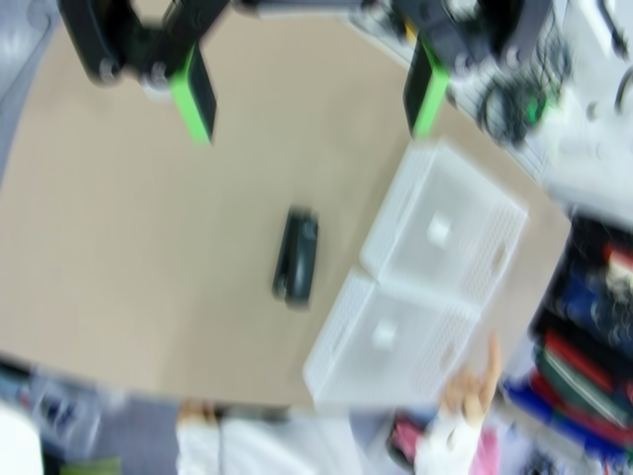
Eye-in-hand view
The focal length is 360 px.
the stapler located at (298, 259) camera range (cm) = 44.7
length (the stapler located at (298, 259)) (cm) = 11.4
